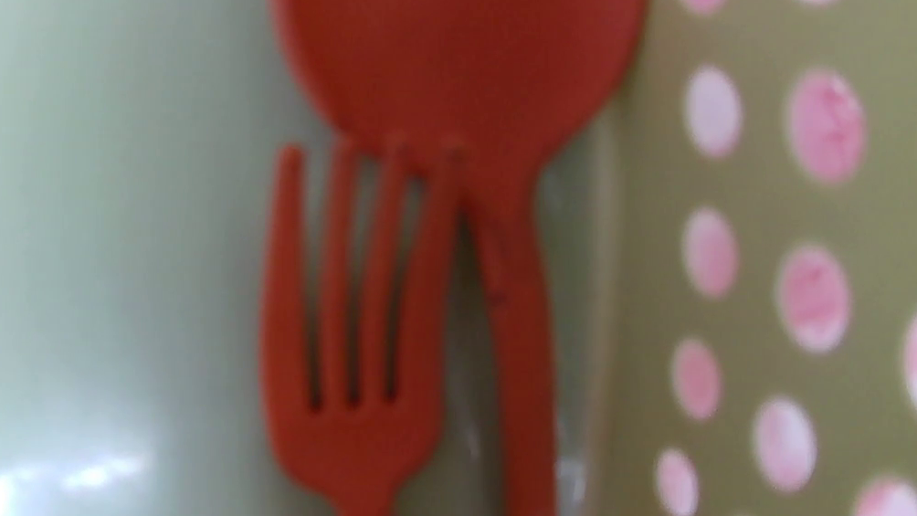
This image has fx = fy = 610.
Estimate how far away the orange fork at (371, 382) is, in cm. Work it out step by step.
Real size ≈ 2.1 cm
Edges: (262, 374), (442, 388)
Apparent size = √((442 − 262)² + (388 − 374)²) = 181 px
Depth = focal length × real size ÷ apparent size = 610 × 2.1 ÷ 181 = 7.1 cm
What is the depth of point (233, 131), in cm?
6.5
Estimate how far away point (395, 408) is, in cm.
7.2
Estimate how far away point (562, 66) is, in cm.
6.2
